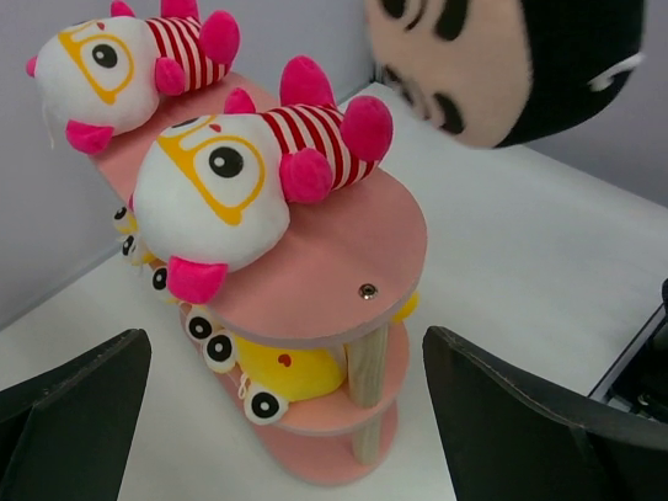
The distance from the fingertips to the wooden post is 221 mm.
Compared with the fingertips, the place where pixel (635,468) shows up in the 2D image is lower.
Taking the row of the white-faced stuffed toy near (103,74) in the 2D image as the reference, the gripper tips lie below it.
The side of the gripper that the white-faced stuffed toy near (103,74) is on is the left.
